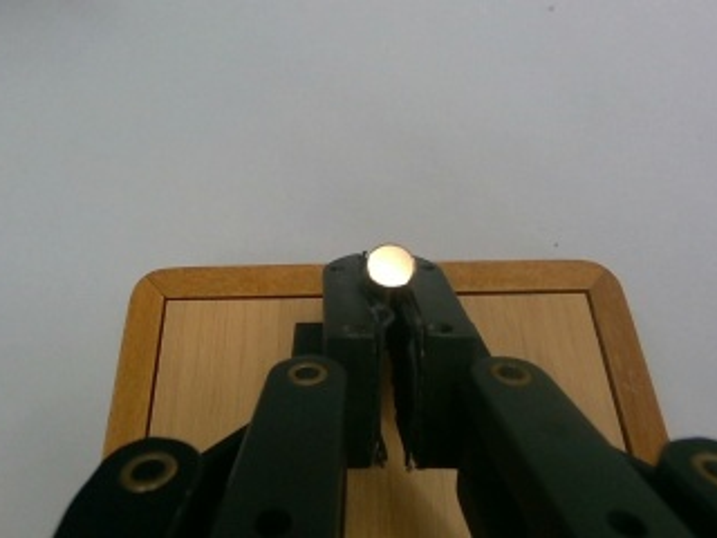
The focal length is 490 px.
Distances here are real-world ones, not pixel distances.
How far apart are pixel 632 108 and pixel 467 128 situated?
7.0 cm

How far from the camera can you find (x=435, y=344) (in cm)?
7.1

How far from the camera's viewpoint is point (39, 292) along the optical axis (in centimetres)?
15.4

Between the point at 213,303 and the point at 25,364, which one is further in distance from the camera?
the point at 25,364

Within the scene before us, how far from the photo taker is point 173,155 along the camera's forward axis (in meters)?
0.185

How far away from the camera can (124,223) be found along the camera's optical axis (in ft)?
0.554

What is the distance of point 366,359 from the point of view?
73 millimetres

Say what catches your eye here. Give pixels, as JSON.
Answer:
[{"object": "small shiny disc", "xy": [390, 265]}]

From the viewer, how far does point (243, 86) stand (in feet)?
0.673

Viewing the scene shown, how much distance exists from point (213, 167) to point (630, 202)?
153 mm

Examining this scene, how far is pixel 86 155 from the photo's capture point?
0.184m

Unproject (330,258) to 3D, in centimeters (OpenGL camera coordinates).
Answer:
(-1.0, 0.3, -16.3)

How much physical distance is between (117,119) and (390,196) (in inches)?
4.59

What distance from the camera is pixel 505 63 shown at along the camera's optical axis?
214mm

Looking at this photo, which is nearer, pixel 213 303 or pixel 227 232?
pixel 213 303

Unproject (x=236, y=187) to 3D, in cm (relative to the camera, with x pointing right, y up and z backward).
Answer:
(-4.5, 3.0, -17.8)

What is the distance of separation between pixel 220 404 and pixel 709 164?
0.196m

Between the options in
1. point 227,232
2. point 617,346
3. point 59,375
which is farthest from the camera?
point 227,232
